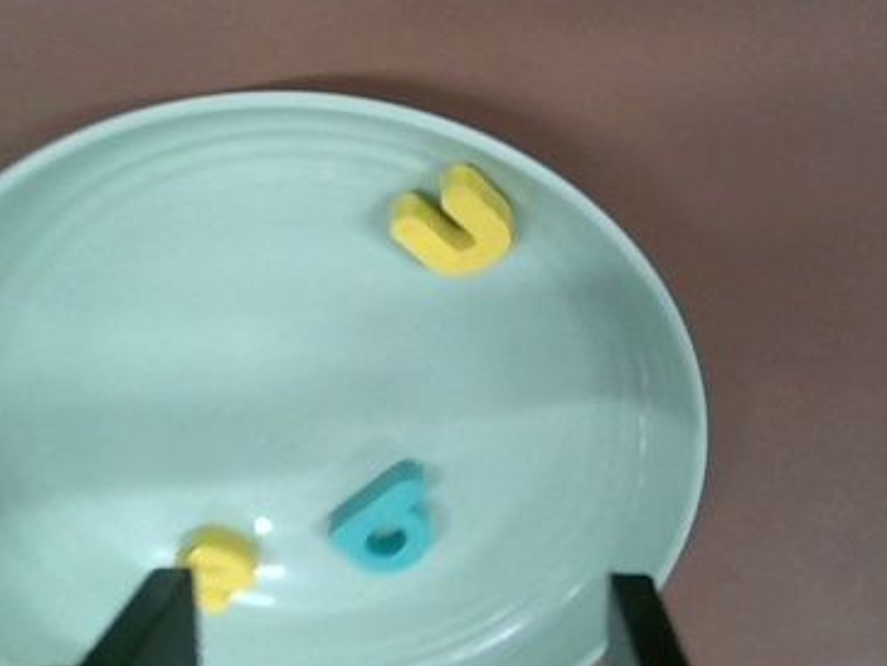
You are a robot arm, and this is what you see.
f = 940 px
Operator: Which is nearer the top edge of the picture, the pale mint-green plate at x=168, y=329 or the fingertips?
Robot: The pale mint-green plate at x=168, y=329.
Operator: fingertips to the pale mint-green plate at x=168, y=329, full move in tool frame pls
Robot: Left: 6.2 centimeters; up: 3.8 centimeters; forward: 7.0 centimeters.
